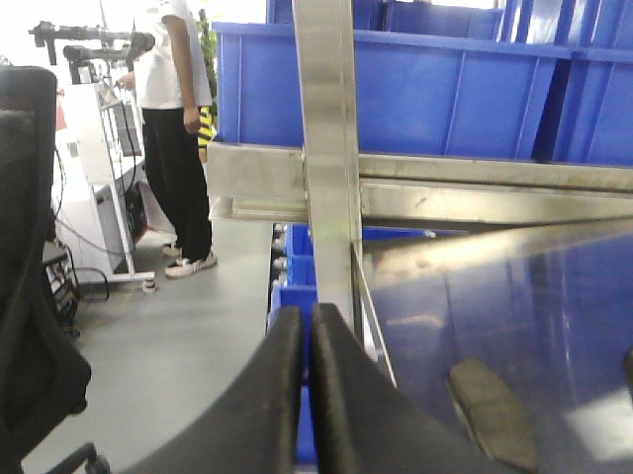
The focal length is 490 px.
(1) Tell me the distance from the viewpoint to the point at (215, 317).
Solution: That's 79.0 inches.
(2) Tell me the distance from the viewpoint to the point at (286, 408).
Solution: That's 3.0 inches.
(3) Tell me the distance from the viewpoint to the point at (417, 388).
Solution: That's 14.1 inches.
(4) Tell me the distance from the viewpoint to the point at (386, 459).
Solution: That's 2.4 inches.
